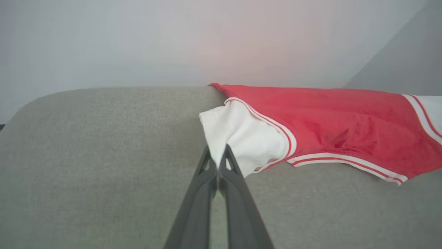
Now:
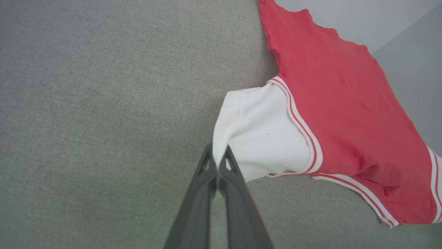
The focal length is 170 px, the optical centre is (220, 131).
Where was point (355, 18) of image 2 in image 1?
[327, 58]
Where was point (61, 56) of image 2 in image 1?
out of view
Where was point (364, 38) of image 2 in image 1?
[341, 70]
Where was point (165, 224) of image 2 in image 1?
out of view
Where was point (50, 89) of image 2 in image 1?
out of view
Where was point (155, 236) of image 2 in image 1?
out of view
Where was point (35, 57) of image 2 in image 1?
out of view
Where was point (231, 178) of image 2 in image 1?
on the gripper
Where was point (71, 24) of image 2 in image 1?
out of view
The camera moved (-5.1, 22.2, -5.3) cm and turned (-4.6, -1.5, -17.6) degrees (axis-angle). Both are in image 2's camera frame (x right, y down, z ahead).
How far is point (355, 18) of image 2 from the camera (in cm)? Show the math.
Same point in image 1: (327, 58)
Lens distortion: too large to triangulate
Depth: about 52.8 cm
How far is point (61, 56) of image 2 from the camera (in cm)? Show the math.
Same point in image 1: out of view, so can't triangulate
Depth: about 18.2 cm
